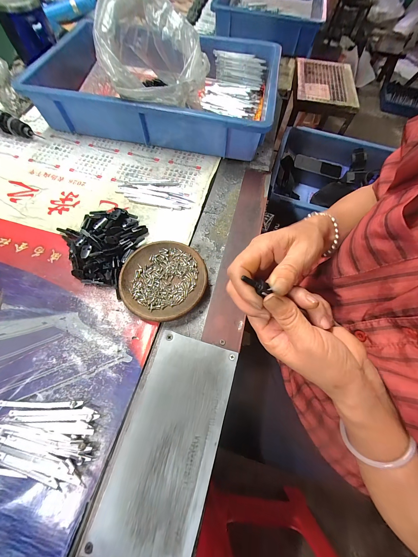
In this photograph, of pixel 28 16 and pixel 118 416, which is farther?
pixel 28 16

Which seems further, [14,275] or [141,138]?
[141,138]

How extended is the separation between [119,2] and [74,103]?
0.151m

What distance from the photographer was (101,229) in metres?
0.324

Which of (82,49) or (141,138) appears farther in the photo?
(82,49)

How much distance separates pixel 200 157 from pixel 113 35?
19.9cm

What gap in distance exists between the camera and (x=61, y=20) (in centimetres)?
60.5

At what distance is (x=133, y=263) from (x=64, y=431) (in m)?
0.202

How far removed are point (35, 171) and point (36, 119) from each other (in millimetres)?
145

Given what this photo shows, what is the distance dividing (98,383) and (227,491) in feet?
2.052

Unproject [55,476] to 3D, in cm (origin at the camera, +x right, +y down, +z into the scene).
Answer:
(-14.6, 18.9, 21.1)

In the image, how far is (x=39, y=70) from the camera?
15.56 inches

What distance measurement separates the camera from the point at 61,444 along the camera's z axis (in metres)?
0.225

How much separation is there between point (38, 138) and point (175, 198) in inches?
11.65

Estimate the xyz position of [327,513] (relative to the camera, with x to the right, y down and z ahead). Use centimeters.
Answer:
(36.4, 71.8, 67.6)

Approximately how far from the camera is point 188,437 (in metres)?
0.230

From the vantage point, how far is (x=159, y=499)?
0.683ft

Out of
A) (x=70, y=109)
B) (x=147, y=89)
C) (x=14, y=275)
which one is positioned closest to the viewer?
(x=14, y=275)

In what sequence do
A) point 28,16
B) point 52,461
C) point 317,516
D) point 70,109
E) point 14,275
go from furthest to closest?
point 317,516 → point 28,16 → point 70,109 → point 14,275 → point 52,461

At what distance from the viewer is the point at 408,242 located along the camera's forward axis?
8.44 inches

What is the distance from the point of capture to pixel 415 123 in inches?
7.96

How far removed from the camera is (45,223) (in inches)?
13.59

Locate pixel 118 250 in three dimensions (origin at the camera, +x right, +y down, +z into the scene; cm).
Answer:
(-12.9, -4.0, 31.5)
